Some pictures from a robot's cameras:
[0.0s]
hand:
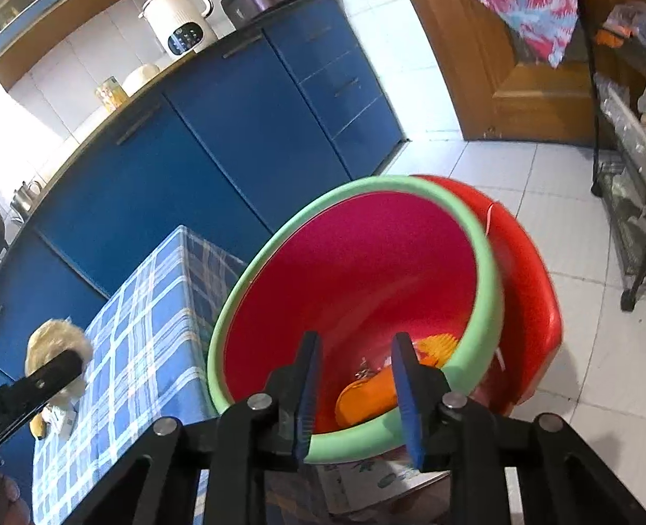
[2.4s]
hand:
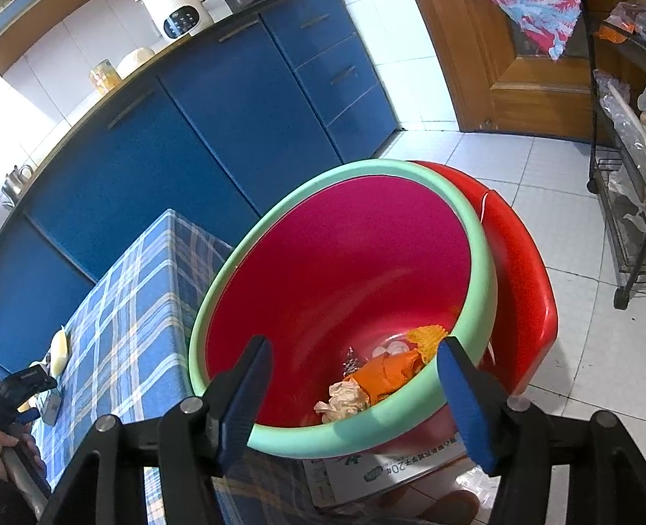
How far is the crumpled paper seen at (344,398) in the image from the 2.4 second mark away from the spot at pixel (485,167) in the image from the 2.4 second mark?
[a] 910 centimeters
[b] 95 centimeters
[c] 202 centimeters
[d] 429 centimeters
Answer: b
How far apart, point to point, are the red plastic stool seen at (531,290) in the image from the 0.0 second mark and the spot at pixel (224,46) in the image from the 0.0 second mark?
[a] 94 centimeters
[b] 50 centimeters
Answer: a
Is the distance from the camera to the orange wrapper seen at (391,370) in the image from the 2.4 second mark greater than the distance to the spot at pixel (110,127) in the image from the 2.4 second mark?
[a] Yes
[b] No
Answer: b
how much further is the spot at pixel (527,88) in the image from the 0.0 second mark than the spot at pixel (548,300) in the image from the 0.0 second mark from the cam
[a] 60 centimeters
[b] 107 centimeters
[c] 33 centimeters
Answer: a
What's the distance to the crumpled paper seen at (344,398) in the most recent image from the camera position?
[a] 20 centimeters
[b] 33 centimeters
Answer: b
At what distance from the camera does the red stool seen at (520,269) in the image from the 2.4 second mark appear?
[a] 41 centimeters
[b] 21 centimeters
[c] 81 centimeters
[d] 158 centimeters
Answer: b
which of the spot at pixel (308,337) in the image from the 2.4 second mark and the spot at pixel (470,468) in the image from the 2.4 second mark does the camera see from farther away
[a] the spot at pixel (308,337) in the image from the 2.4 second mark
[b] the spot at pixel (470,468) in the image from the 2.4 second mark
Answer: b
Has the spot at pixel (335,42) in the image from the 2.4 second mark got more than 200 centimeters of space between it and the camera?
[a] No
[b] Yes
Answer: a
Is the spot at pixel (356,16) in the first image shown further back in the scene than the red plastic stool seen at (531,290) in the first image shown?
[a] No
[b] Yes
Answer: b
